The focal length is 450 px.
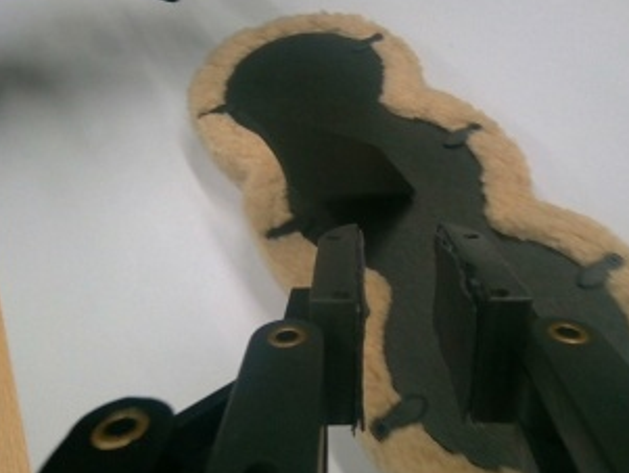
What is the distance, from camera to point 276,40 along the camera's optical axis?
278 millimetres

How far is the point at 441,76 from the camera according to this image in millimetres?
272

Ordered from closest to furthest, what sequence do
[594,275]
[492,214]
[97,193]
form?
[594,275] → [492,214] → [97,193]

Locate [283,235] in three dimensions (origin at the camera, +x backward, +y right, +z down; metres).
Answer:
(-0.196, -0.013, 0.000)

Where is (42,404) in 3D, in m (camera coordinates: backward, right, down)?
(-0.199, -0.112, 0.070)

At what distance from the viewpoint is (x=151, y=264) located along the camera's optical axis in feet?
0.75

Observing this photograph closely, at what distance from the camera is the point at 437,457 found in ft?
0.47

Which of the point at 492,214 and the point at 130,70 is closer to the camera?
the point at 492,214

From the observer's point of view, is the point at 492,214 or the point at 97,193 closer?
the point at 492,214

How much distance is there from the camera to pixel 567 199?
21.6 cm

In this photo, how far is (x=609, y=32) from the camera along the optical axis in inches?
10.92

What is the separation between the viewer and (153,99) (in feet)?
0.96

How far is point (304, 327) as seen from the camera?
75 millimetres

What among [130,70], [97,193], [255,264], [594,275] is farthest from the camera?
[130,70]

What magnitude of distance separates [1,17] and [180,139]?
0.21m

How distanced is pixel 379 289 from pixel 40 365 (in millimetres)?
152

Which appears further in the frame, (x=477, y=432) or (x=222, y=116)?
(x=222, y=116)

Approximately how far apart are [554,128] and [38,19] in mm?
368

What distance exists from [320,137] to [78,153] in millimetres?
149

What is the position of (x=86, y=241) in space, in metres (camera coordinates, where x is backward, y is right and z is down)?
(-0.241, -0.114, 0.003)

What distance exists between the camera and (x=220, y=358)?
199 millimetres

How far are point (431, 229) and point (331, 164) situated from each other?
5.5 centimetres

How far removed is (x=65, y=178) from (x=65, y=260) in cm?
5.5
